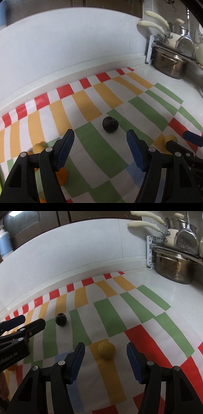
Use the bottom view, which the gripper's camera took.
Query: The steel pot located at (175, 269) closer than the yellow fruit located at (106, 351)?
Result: No.
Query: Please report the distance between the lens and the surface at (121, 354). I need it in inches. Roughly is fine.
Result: 5 inches from the camera.
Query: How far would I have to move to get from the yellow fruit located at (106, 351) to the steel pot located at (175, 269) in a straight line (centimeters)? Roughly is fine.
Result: Straight line: 36 centimeters.
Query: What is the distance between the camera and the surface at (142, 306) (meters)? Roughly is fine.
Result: About 0.21 meters.
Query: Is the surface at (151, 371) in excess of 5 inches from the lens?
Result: No.
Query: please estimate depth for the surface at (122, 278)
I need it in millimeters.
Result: It's about 325 millimeters away.
